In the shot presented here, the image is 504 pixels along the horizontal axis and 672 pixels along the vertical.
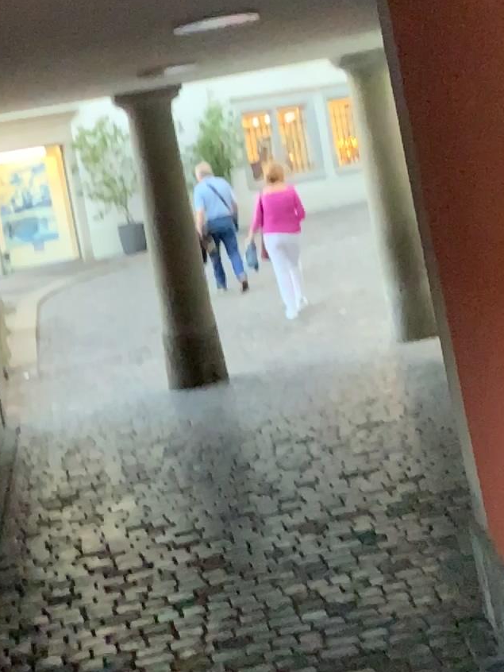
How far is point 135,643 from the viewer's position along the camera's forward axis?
3987 millimetres

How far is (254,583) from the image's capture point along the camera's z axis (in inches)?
172

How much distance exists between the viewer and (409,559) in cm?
436

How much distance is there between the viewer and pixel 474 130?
263 centimetres
